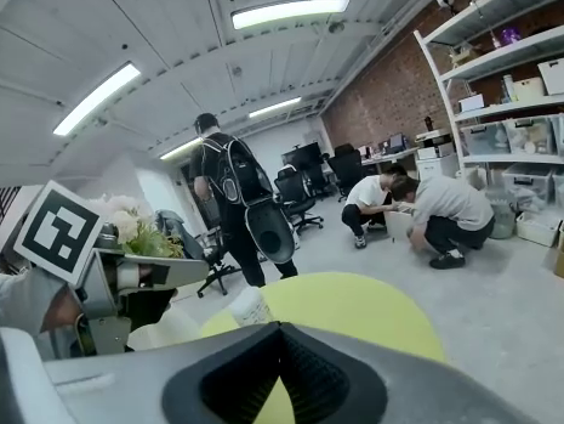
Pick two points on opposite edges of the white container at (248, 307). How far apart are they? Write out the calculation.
True span: about 6.9 cm
Edges: (232, 316), (265, 301)
Span in the image = sqrt((265 - 232)^2 + (316 - 301)^2) = 36 px
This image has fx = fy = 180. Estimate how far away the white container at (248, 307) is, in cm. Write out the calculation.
Distance = focal length * true span / span in the image = 180 * 6.9 / 36 = 34.5 cm
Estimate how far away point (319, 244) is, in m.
2.389
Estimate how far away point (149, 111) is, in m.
2.358
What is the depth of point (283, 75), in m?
2.970
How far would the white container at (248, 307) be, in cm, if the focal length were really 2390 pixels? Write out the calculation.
Distance = focal length * true span / span in the image = 2390 * 6.9 / 36 = 458.1 cm
